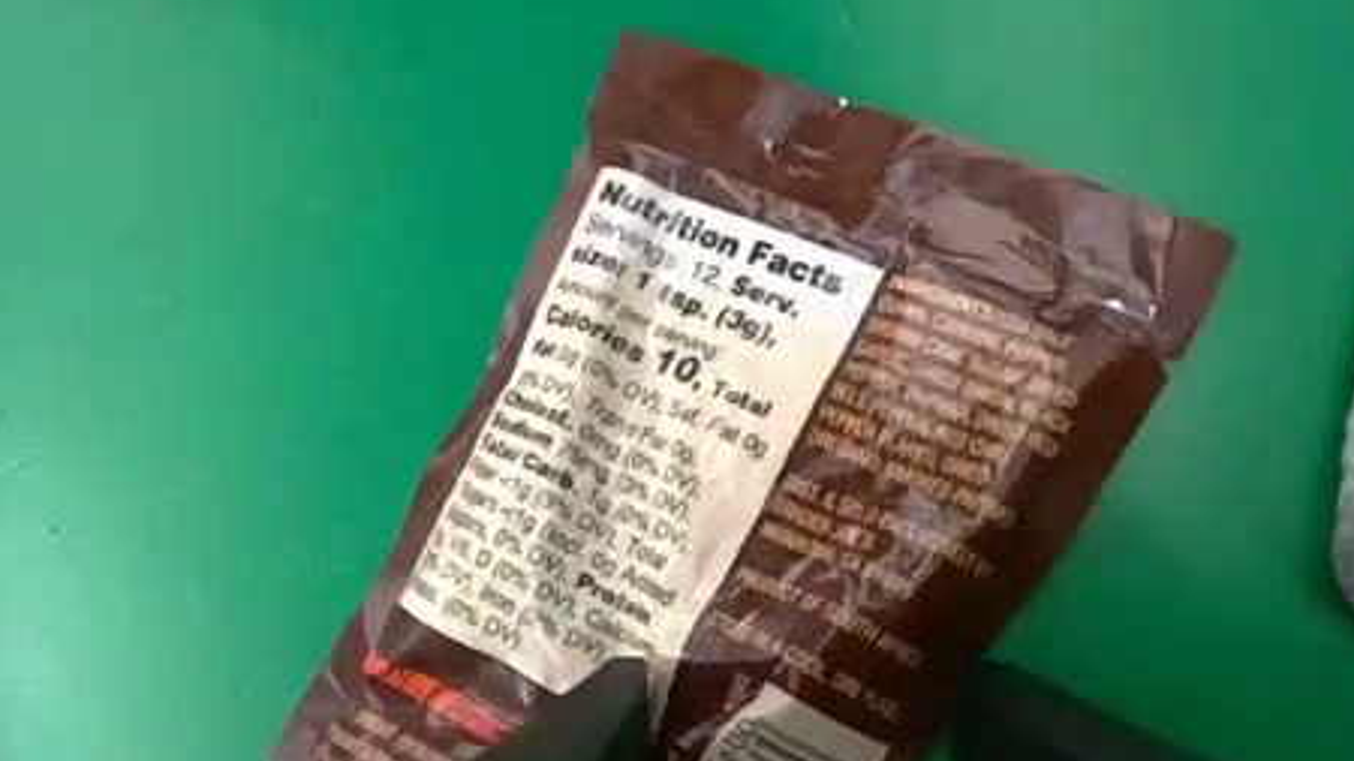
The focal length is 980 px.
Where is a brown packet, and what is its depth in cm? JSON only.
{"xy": [777, 491], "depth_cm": 9.5}
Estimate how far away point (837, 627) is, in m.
0.093
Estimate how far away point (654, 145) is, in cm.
10.0
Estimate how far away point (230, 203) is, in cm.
11.7
